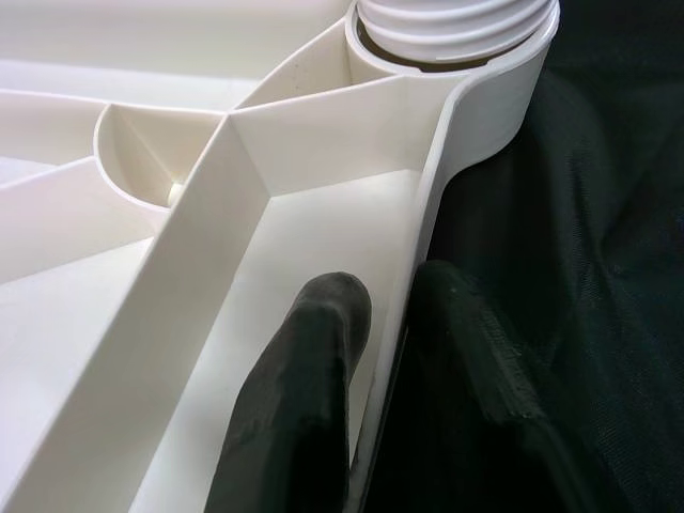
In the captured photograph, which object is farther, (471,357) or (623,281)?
(623,281)

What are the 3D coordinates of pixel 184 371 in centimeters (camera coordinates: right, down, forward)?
(-4.8, 3.3, 12.7)

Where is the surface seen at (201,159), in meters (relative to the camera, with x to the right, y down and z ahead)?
(-0.043, -0.029, 0.128)

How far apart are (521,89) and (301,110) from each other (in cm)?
6.4

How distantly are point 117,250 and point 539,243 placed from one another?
144mm

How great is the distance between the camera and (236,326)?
0.444 feet

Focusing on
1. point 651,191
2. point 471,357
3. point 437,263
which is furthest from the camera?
point 651,191

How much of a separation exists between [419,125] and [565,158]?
0.152 feet

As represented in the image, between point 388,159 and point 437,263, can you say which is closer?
point 437,263

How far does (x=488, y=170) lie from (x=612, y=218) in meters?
0.039

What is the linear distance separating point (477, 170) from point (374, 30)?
0.179 feet

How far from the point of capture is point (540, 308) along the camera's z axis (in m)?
0.108

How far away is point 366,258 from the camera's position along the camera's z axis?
0.133 metres

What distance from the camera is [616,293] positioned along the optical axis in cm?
10.6

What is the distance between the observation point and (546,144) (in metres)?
0.136

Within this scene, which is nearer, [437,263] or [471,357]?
[471,357]

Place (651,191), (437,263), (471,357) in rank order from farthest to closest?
(651,191)
(437,263)
(471,357)

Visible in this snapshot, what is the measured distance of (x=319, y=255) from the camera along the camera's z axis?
140 mm

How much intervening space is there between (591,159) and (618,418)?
76mm

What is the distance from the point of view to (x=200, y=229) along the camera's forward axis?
0.126m

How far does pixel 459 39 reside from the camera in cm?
10.5

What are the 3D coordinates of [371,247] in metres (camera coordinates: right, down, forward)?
(0.008, -0.003, 0.134)

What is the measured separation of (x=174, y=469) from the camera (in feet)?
0.378
